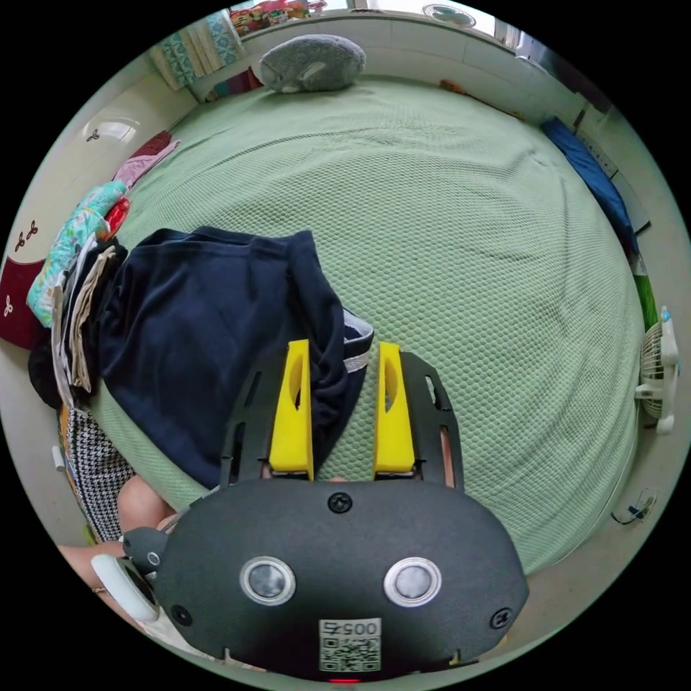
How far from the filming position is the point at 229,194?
270mm

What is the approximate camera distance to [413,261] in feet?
0.727

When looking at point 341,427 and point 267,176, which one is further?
point 267,176

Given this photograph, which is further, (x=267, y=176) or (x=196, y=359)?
(x=267, y=176)

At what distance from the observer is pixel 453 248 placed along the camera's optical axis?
218 millimetres

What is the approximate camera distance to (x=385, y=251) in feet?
0.747

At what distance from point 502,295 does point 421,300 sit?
11.3cm

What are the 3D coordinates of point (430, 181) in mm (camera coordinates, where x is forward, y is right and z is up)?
(241, 134, 270)

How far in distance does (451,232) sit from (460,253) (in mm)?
34

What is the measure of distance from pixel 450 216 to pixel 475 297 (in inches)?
5.09

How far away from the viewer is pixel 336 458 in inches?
7.88

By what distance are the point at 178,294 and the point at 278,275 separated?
0.185 meters

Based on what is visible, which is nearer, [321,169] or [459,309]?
[459,309]

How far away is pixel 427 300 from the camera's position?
211mm

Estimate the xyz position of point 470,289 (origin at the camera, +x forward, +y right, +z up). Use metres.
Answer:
(0.208, 0.146, 0.071)

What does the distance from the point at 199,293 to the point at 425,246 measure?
31.6 cm

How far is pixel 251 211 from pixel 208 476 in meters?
0.405

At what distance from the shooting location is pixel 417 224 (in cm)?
22.9

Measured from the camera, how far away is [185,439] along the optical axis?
21.5cm

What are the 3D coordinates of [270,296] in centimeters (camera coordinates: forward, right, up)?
(21.4, -8.9, 6.0)

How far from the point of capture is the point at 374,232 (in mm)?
234
